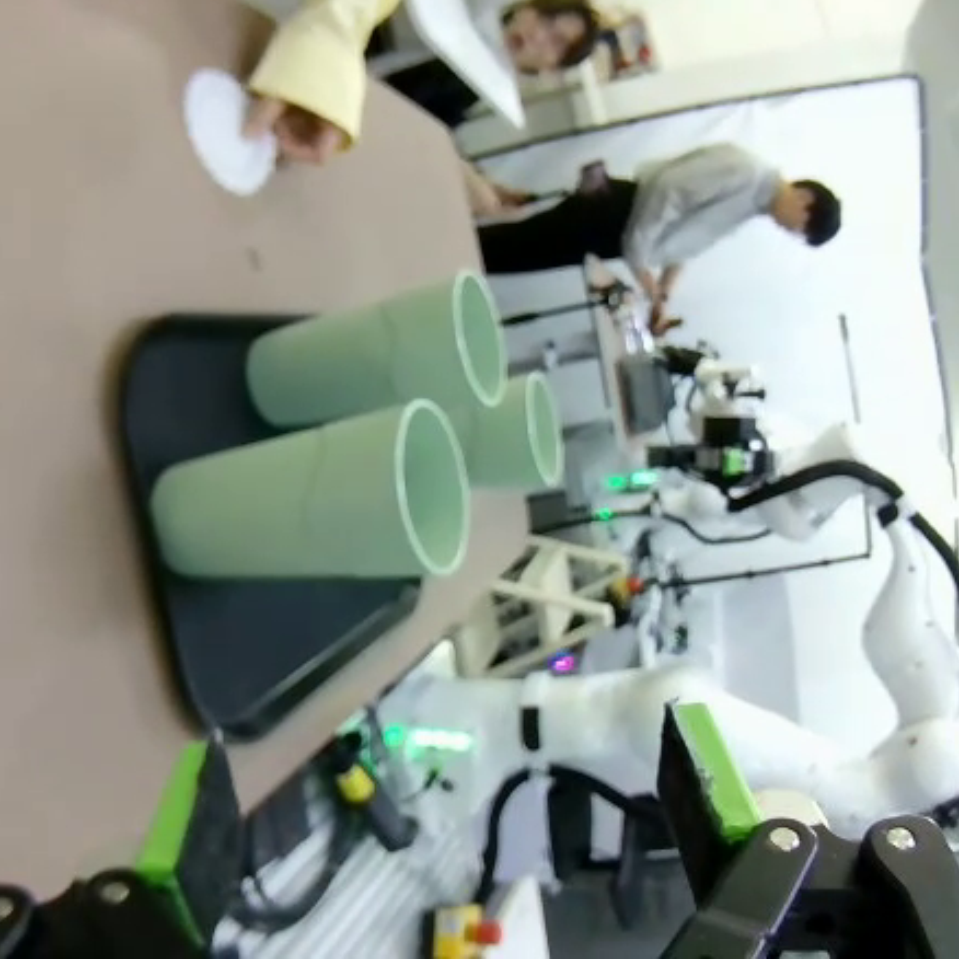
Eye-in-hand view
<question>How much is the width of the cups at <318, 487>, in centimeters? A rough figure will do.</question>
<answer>Approximately 7 centimeters.</answer>
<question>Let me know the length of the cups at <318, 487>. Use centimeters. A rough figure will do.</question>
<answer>Approximately 17 centimeters.</answer>
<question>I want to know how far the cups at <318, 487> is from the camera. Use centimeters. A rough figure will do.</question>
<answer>Approximately 38 centimeters.</answer>
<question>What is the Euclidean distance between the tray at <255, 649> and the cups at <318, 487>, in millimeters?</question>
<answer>Approximately 174 millimeters.</answer>
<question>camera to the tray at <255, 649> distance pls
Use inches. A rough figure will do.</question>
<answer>Approximately 20 inches.</answer>
